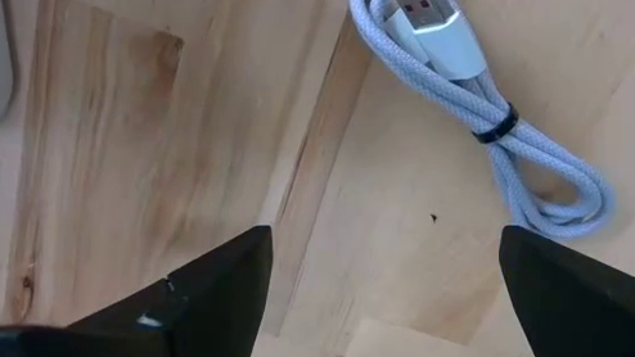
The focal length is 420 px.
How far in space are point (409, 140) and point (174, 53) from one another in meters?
0.078

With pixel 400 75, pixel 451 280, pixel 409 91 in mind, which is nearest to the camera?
pixel 400 75

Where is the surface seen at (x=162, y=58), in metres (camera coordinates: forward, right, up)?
(0.133, -0.047, 0.037)

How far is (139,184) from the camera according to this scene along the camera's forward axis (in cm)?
14.8

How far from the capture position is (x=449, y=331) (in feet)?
0.520

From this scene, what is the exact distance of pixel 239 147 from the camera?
0.140m

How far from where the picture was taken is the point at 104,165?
146 millimetres

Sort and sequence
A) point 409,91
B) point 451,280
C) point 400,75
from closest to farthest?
point 400,75 → point 409,91 → point 451,280

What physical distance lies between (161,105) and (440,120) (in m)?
0.089

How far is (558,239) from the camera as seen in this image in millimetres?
141

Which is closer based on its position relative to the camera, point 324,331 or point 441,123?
point 441,123

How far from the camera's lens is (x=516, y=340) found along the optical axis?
15.8 centimetres

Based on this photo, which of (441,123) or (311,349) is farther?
(311,349)

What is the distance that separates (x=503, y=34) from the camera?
0.396ft

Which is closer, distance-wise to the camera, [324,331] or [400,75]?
[400,75]

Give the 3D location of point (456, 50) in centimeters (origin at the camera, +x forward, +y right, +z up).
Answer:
(10.1, 3.5, 3.2)

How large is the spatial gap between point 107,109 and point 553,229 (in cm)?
15.1

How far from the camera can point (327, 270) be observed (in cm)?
15.3

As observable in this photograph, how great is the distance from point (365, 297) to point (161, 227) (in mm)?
78

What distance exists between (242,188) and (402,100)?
0.201 feet

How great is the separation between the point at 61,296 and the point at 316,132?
11.7cm

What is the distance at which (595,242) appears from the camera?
14.1 cm

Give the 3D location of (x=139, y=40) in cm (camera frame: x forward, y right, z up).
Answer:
(13.1, -5.4, 4.2)
